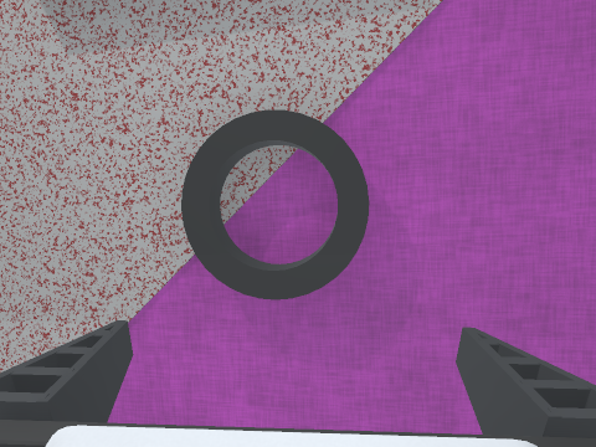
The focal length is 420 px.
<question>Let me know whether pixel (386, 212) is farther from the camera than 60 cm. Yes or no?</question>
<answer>No</answer>
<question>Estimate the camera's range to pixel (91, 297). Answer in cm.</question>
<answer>28.2 cm</answer>
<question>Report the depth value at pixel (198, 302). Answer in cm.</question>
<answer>27.7 cm</answer>
